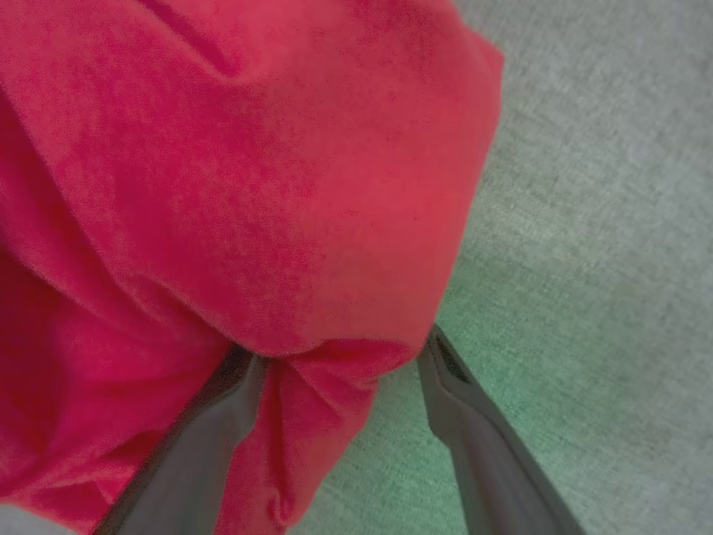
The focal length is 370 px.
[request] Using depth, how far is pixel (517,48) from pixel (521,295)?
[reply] 6.5 centimeters
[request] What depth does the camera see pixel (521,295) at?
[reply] 10.2 centimeters
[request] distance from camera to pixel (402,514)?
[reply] 10.8 centimeters
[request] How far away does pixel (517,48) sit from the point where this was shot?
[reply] 9.6 centimeters
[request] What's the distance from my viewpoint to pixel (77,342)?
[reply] 9.0 centimeters
